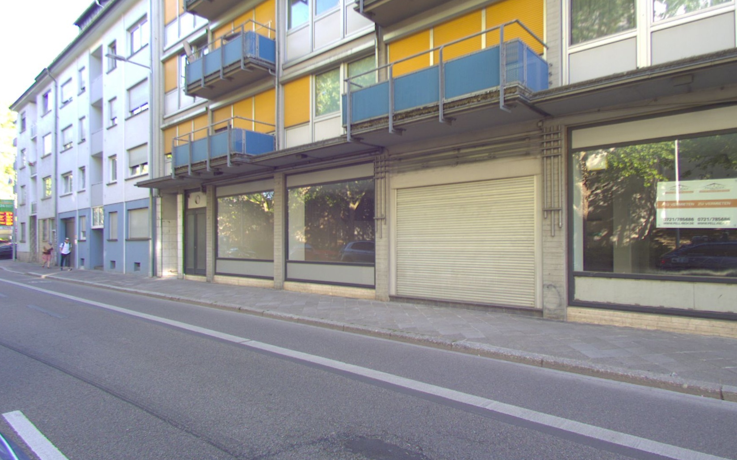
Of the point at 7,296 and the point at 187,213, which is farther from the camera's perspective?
the point at 187,213

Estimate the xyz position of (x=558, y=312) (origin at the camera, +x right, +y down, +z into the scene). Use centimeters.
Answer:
(334, 142, 786)

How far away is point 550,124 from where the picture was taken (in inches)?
316

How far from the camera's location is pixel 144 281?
1759 centimetres

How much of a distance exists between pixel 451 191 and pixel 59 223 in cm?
2904

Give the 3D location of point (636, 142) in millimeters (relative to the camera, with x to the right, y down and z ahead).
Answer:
(4300, -1362, 7175)

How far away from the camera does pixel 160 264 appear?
723 inches

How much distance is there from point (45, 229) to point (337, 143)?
99.3ft

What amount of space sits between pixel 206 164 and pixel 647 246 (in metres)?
13.5

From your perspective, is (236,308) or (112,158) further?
(112,158)

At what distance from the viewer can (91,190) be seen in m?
24.5

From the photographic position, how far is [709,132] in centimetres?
657

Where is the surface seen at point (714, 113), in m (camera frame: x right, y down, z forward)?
(5.03, -1.64, 6.52)

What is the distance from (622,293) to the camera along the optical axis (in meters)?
7.27

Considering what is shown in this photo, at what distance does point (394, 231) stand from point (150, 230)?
12555 mm

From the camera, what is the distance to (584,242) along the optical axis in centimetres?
822

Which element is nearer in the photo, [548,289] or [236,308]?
[548,289]

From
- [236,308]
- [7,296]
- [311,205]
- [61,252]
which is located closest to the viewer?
[236,308]

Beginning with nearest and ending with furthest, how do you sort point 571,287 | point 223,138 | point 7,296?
point 571,287 < point 223,138 < point 7,296

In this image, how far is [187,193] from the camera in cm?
1704

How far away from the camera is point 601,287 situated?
7498 mm

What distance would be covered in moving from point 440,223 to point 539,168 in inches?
91.2

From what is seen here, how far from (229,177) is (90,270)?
583 inches
